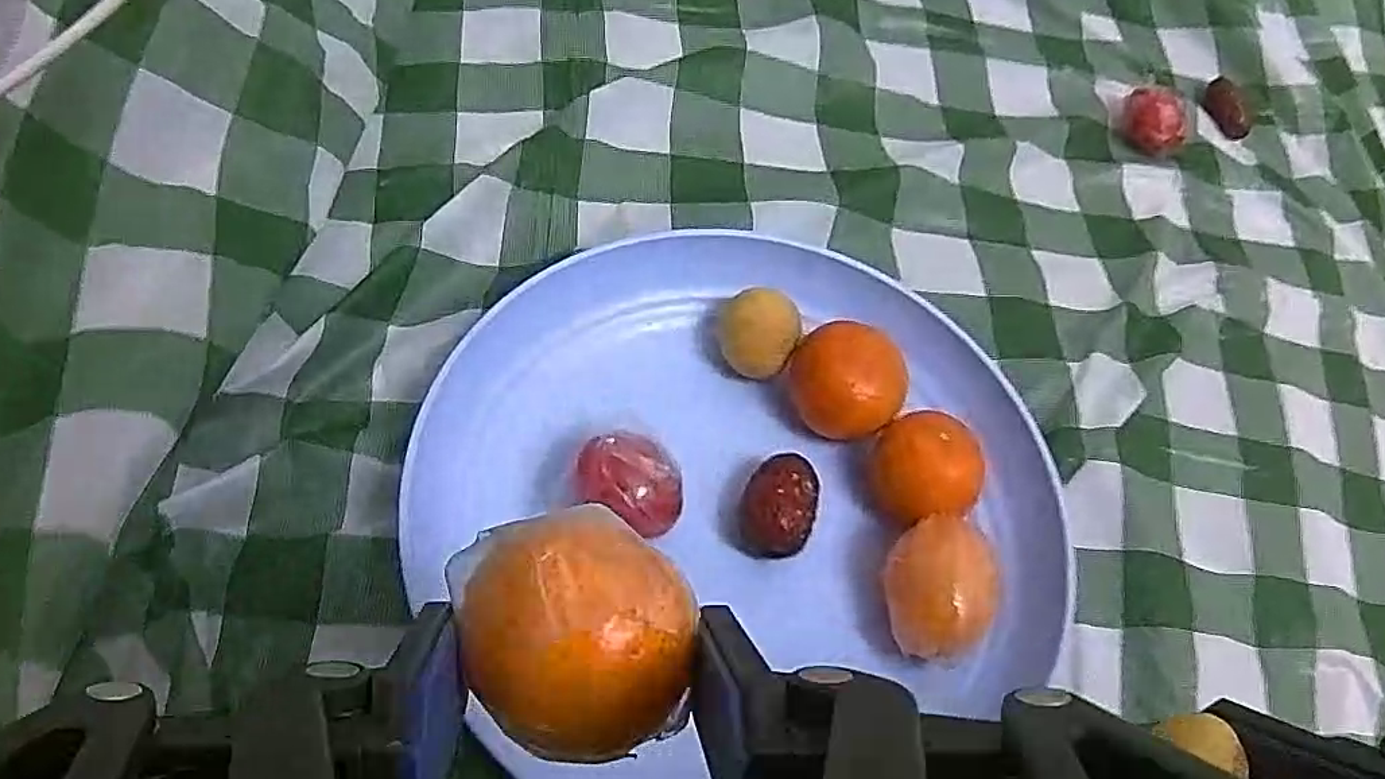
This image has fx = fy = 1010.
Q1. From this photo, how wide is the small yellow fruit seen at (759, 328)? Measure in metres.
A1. 0.027 metres

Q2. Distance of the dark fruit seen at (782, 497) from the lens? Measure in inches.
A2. 11.1 inches

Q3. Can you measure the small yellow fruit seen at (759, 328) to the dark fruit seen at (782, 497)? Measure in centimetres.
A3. 5.7 centimetres

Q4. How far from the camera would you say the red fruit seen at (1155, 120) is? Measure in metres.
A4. 0.395 metres

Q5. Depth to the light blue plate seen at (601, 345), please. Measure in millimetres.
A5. 315 millimetres

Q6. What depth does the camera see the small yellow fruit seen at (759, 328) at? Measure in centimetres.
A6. 31.0 centimetres

